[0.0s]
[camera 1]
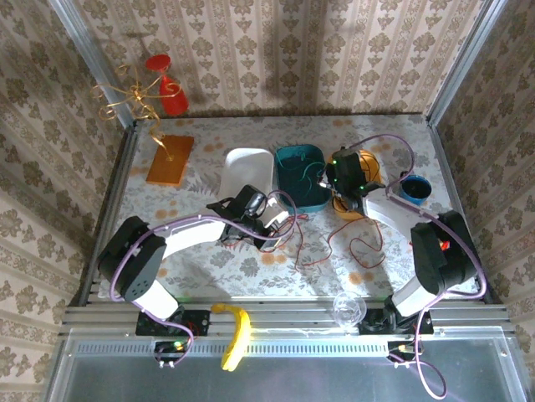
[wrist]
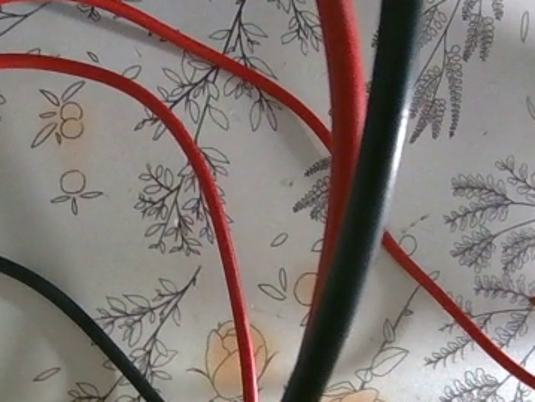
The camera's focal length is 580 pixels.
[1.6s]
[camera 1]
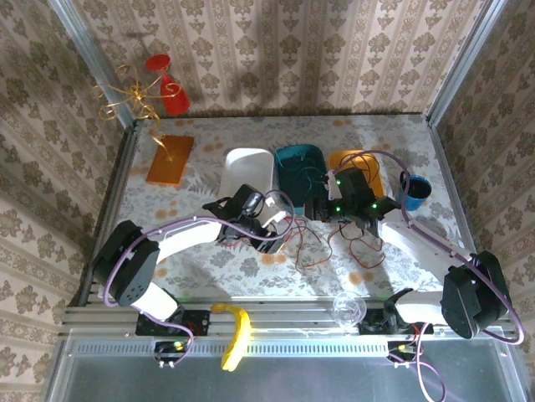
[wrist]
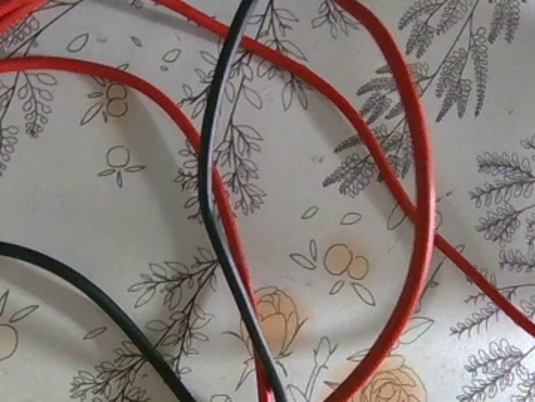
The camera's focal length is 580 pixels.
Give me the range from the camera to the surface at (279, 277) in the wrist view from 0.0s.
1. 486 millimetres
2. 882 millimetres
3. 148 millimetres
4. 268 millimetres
3.
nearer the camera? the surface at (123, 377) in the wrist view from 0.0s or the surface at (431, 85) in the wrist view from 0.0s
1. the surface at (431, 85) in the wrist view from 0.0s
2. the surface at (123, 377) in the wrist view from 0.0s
2.
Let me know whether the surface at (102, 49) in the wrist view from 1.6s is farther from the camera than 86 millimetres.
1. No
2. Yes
2.
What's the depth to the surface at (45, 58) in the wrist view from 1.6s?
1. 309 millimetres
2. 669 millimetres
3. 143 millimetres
3.
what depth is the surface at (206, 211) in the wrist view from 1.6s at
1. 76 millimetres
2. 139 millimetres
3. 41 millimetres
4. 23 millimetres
2.
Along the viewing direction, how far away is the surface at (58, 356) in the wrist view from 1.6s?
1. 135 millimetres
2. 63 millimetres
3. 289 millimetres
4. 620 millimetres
1.
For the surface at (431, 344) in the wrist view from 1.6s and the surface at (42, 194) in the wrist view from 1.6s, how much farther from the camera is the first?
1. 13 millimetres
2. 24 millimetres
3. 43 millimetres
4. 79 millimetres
2.
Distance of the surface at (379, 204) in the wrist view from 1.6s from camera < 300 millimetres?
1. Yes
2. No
1.
